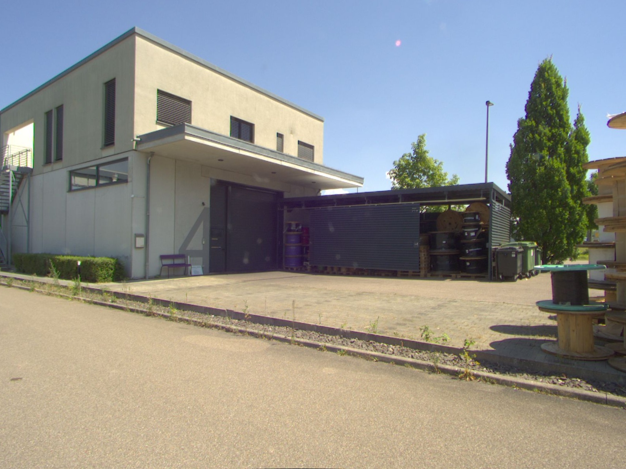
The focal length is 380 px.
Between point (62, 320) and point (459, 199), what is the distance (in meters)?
16.1

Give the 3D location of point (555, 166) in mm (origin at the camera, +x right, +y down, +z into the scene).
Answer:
(10356, -2794, 16918)

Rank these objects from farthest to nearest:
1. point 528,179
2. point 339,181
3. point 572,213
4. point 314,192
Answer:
point 314,192, point 339,181, point 528,179, point 572,213

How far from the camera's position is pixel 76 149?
17.2 m

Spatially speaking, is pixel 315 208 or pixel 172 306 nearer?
pixel 172 306

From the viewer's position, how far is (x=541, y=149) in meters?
17.5

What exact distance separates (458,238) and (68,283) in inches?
610

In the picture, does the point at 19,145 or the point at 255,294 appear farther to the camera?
the point at 19,145

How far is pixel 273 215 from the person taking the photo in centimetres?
2128

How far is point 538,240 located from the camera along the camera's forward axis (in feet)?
57.6

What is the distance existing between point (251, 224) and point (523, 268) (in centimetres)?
1233

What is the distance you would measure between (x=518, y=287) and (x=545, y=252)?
21.8 feet

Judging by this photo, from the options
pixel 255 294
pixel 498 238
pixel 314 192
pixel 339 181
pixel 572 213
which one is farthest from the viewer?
pixel 314 192

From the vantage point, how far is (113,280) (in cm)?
1360

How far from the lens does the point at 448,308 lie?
873 cm

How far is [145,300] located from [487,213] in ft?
43.8

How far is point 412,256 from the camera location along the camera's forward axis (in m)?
16.2

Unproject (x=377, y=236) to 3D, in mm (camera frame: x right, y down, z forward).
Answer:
(2855, 72, 17170)

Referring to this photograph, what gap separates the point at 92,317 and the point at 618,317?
29.6 feet

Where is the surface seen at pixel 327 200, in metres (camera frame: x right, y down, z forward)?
(0.73, -1.68, 19.76)

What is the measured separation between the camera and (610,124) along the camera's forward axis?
474 centimetres

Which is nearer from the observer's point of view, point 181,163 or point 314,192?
point 181,163

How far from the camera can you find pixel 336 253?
60.4 feet
